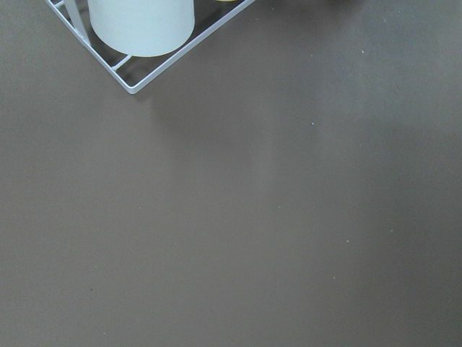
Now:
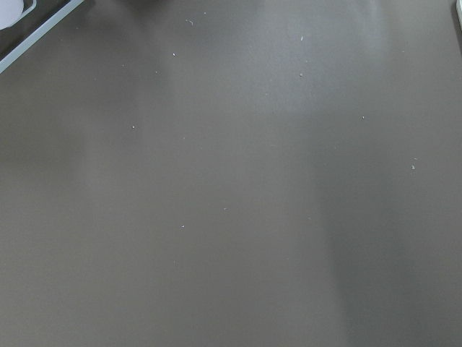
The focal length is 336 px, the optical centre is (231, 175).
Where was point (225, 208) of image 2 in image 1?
[393, 229]
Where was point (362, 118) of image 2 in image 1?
out of view
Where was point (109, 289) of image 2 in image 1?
[268, 290]
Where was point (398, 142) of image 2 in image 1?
out of view
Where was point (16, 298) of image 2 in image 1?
[182, 279]
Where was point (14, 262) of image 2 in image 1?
[185, 241]
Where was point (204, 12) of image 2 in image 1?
[399, 9]
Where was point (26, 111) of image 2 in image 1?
[215, 88]
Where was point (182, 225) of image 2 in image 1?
[347, 238]
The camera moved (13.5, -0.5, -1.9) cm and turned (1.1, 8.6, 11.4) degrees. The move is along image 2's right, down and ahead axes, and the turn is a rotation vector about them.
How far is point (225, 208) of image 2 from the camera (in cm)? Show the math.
In image 1: (393, 229)
Lens distortion: small
Corrected for the turn = (393, 229) rotated by (-1.1, -8.6, -11.4) degrees = (343, 206)
Shift in x = 343 - 225 = 118 px
Pixels from centre = 343 - 231 = 112 px
Depth = (focal length * move right - pixels from centre * move ahead) / shift = (336 * 13.5 - 112 * (-1.9)) / 118 = (4536 - (-212.8)) / 118 = 4748.8 / 118 = 40.2 cm
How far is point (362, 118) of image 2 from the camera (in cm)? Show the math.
In image 1: out of view, so can't triangulate
Estimated depth: about 50.4 cm
